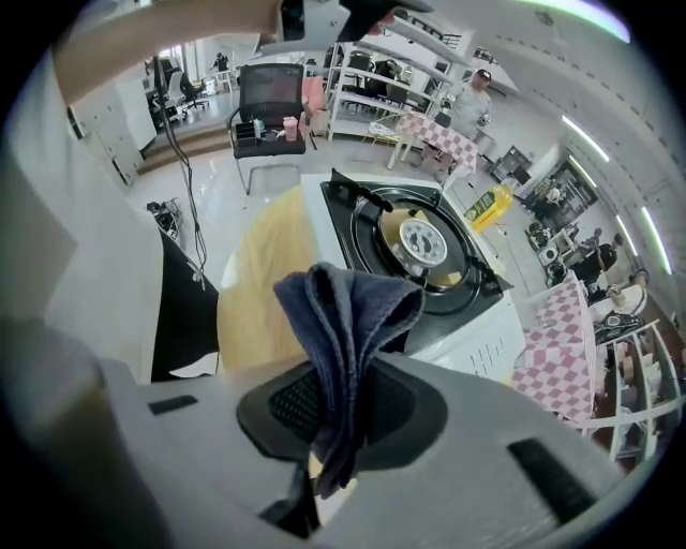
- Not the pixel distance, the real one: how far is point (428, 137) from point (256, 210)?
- Straight line: 1.84 m.
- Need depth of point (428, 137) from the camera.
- It's about 1.31 m away.
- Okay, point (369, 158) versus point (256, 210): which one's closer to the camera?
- Point (256, 210) is nearer the lens.
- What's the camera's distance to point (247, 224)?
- 1.08 m or so.
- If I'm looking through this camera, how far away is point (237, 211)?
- Close to 1.10 m.
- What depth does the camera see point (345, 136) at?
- 2.11 m or so.
